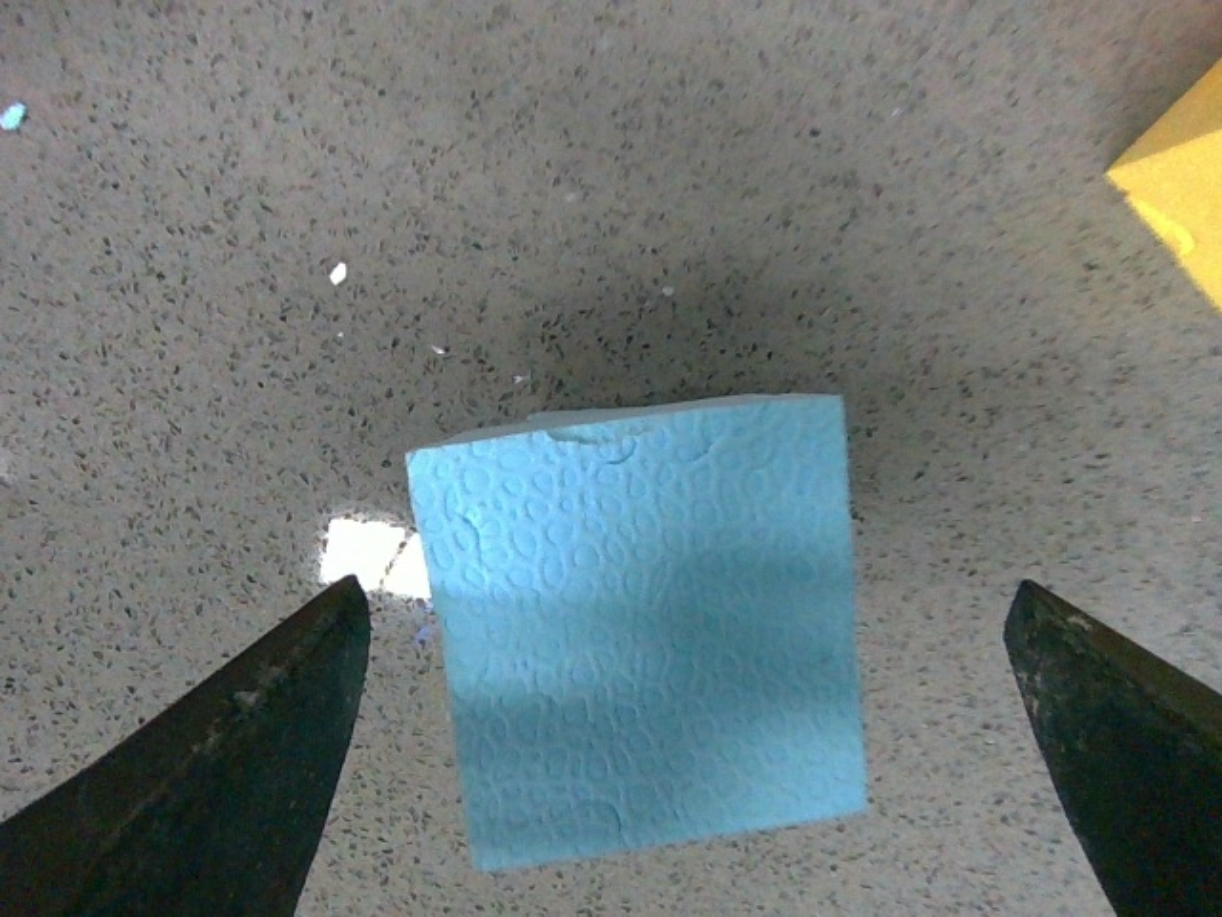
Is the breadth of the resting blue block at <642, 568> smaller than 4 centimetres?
No
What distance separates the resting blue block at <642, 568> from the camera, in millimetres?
101 millimetres
